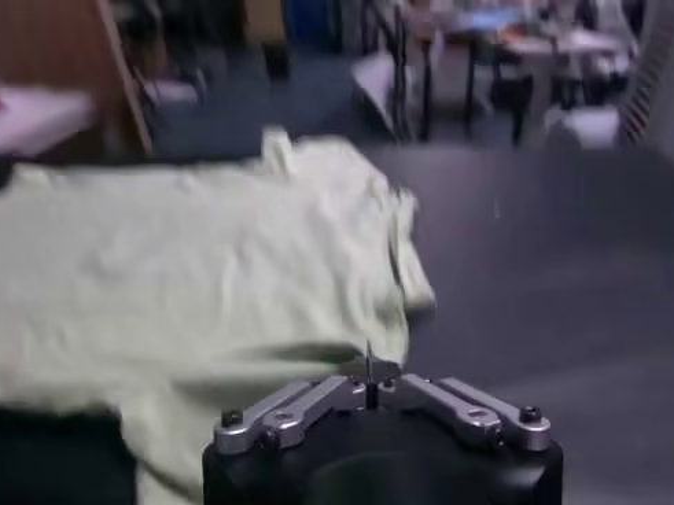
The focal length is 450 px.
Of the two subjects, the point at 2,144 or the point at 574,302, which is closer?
the point at 574,302

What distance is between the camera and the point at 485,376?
1.116 feet

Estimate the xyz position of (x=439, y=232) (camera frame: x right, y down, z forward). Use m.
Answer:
(0.125, -0.024, 0.548)

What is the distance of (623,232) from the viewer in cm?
52.1

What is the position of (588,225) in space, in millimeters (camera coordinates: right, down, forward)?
(304, -32, 540)

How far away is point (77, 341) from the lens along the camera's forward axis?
1.268 feet

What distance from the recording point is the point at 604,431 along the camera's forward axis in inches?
11.50

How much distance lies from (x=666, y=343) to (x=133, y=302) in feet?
1.545

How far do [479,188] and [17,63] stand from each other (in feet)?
5.028

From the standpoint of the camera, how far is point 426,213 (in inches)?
23.49

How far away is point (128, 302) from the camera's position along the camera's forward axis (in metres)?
0.437

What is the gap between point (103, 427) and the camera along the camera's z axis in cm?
32.1

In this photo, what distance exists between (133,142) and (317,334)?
1.210m

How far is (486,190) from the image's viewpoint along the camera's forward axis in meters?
0.653

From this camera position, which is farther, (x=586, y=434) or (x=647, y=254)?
(x=647, y=254)

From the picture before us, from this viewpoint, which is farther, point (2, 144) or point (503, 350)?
point (2, 144)

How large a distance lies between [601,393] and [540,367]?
4.4 centimetres
